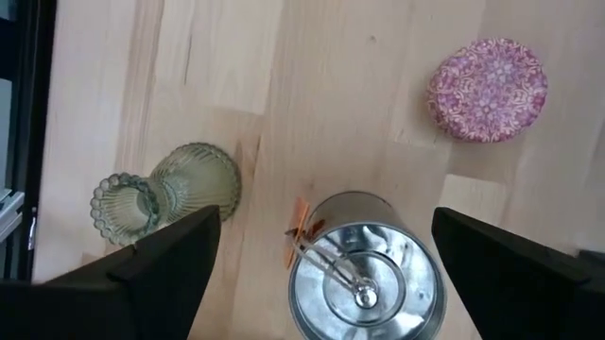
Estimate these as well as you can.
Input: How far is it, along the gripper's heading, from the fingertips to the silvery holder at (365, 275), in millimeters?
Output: 26 millimeters
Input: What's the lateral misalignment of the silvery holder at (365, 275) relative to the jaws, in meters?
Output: Right 0.021 meters
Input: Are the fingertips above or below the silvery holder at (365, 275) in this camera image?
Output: Above
